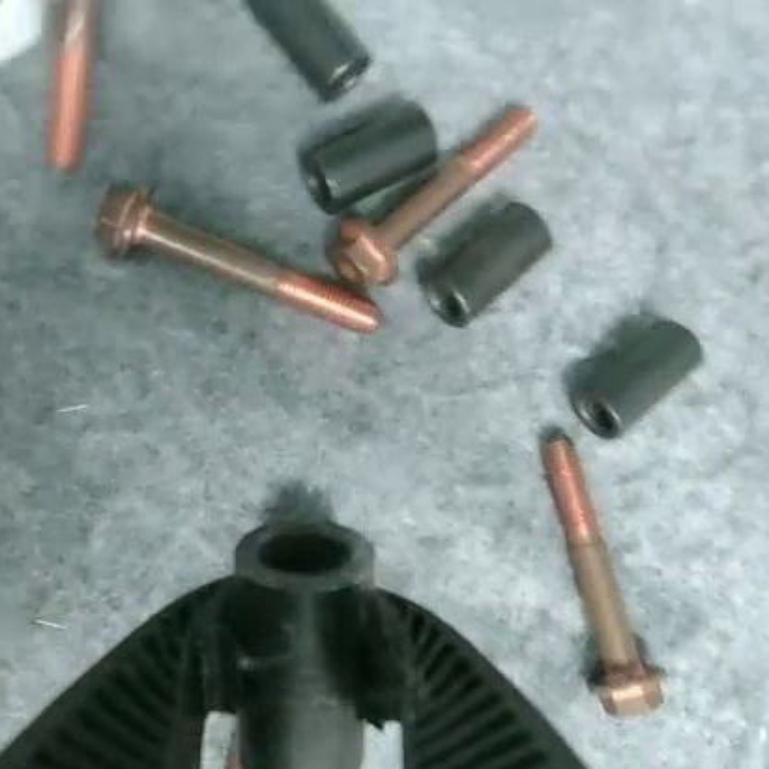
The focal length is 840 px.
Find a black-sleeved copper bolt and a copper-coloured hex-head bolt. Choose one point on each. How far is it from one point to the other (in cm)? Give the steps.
Black-sleeved copper bolt: at (131, 223), depth ~ 20.9 cm
Copper-coloured hex-head bolt: at (631, 687), depth ~ 21.6 cm
Offset in the image plane ~ 17.1 cm
Depth offset = 21.6 - 20.9 = 0.7 cm
Straight-line distance = sqrt(offset in the image plane**2 + depth offset**2) = sqrt(17.1**2 + 0.7**2) = 17.1 cm
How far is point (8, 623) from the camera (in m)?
0.201
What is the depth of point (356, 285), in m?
0.229
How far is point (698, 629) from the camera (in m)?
0.236
